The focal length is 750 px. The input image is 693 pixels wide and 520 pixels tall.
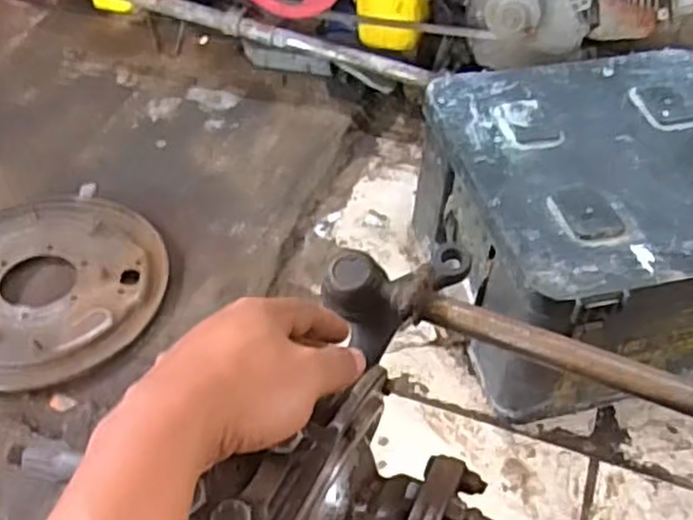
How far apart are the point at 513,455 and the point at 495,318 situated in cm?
36.6

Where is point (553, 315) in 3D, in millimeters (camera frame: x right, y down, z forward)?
(194, 52, 699)

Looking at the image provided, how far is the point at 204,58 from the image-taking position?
1.257 meters

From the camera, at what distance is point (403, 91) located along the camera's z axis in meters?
1.200

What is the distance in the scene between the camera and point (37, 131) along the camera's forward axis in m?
1.111

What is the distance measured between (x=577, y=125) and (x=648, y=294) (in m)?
0.246

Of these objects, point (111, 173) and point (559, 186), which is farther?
point (111, 173)

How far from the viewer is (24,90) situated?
1.173 m

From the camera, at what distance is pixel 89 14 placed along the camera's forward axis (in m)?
1.327

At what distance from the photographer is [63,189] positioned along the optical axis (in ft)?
3.413

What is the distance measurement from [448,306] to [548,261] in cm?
24.0

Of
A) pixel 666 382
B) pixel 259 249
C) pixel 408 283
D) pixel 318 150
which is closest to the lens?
pixel 666 382

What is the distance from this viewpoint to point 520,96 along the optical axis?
880 millimetres

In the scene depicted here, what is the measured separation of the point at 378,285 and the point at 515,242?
25.0 cm

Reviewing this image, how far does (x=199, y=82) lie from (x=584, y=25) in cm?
58.5

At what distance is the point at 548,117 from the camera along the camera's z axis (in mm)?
861

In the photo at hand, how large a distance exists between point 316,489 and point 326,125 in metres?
0.815

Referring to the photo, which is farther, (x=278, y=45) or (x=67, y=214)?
(x=278, y=45)

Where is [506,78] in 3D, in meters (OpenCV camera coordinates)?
(0.191, -0.215, 0.901)

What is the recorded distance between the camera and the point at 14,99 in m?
1.160

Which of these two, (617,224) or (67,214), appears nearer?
(617,224)

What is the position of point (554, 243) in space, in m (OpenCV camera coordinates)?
(0.203, -0.016, 0.730)

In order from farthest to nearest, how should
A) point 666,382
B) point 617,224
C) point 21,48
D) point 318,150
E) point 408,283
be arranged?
point 21,48
point 318,150
point 617,224
point 408,283
point 666,382
